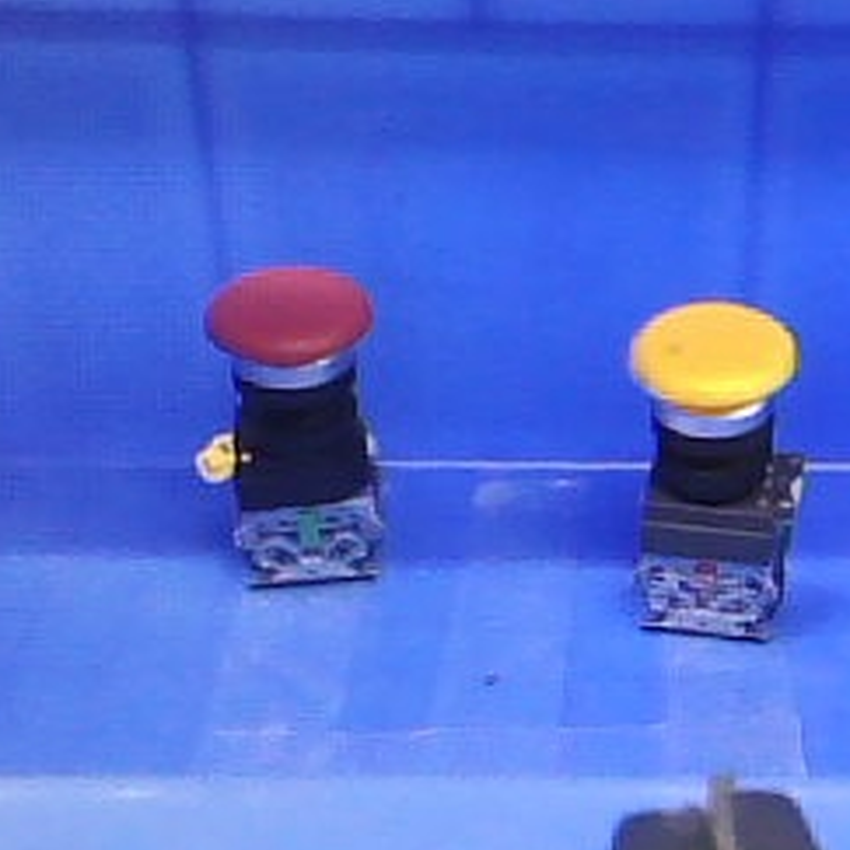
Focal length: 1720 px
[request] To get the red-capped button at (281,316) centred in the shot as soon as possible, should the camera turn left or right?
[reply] left
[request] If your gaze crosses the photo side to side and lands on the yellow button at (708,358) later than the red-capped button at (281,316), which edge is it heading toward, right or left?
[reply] right
